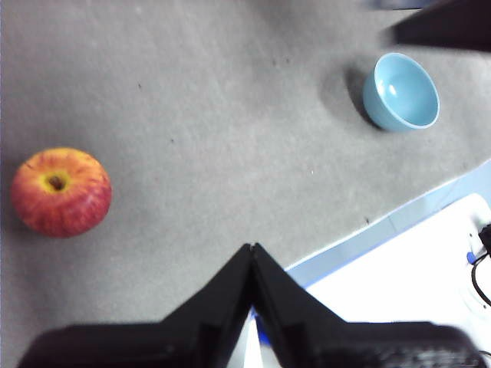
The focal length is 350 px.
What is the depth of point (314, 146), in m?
0.475
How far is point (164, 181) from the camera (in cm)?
37.6
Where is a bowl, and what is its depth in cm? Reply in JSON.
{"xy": [400, 92], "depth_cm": 55.7}
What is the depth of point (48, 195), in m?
0.273
